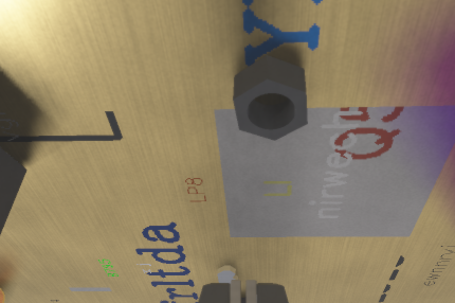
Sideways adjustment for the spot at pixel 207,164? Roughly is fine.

1 cm to the left.

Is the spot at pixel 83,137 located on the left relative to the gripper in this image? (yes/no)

Yes.

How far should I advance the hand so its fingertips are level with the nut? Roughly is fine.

3 cm.

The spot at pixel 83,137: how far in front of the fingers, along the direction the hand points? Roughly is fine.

4 cm.

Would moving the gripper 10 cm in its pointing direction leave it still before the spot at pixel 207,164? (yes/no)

No.

